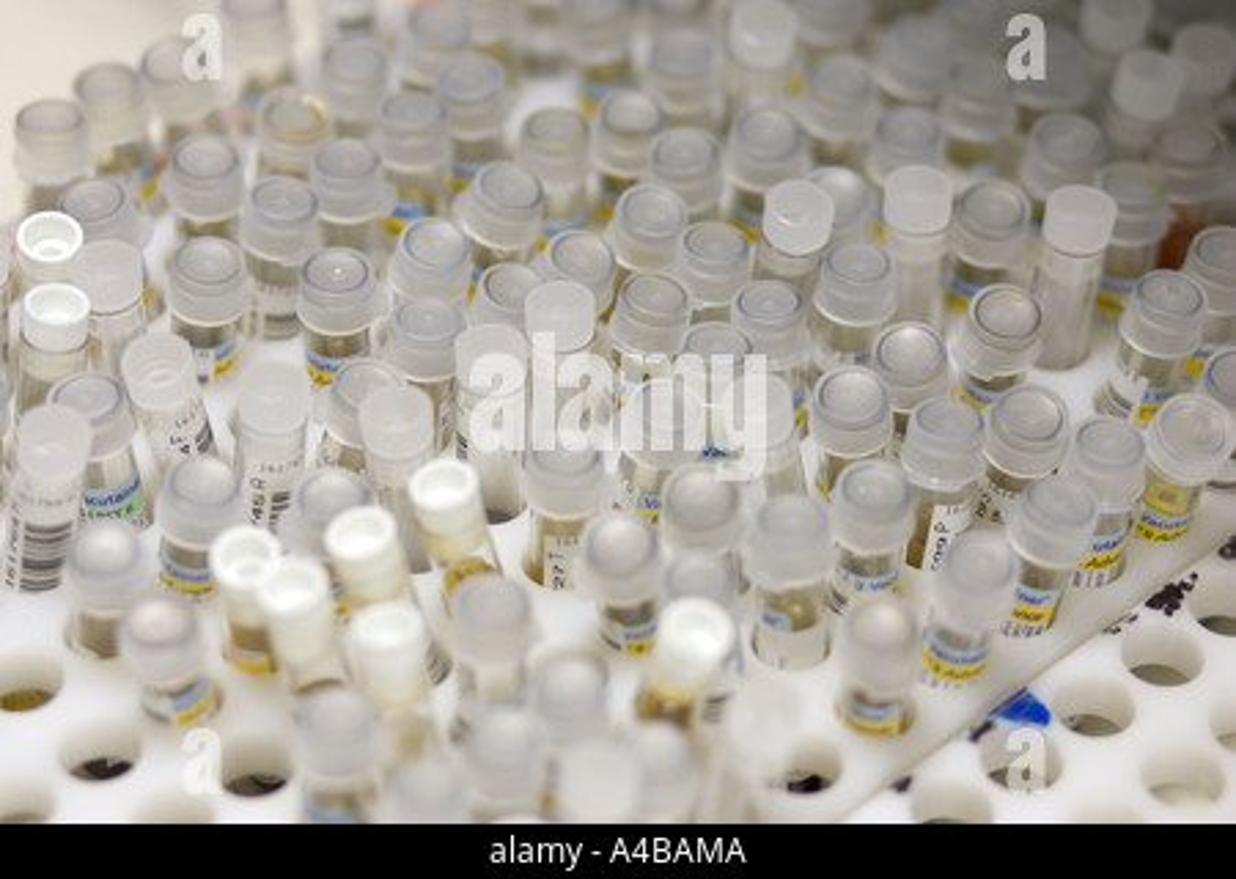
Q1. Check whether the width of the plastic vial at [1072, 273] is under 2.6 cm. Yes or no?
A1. Yes

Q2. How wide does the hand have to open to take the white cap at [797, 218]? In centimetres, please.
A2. Something like 1.3 cm.

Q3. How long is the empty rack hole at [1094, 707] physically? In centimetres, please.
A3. Around 1.3 cm, longest side.

